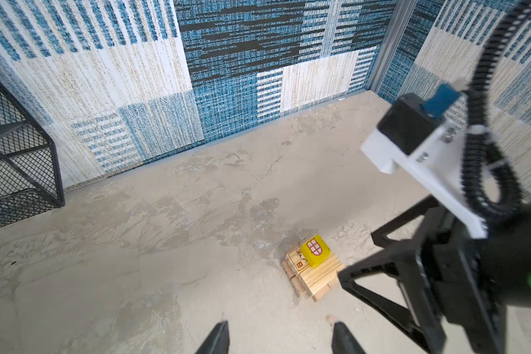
From where the picture was taken, the yellow shield-printed block at 316,251 is about 12 inches away.
